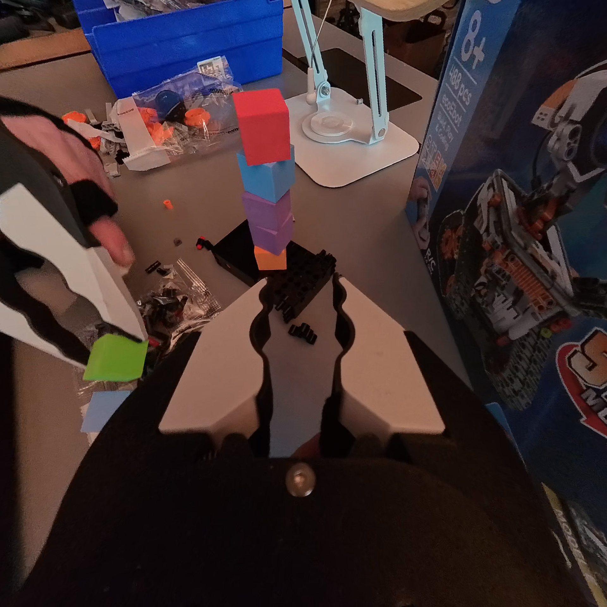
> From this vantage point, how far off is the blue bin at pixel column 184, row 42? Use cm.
Maybe 37.2 cm.
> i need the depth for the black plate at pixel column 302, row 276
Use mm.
Close to 231 mm.
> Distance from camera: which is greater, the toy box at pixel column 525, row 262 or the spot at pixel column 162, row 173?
I think the spot at pixel column 162, row 173.
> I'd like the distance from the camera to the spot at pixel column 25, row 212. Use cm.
Looks like 13.2 cm.
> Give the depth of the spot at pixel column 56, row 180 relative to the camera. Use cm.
Around 13.3 cm.
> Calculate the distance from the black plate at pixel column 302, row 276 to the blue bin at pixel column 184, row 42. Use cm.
roughly 42.0 cm
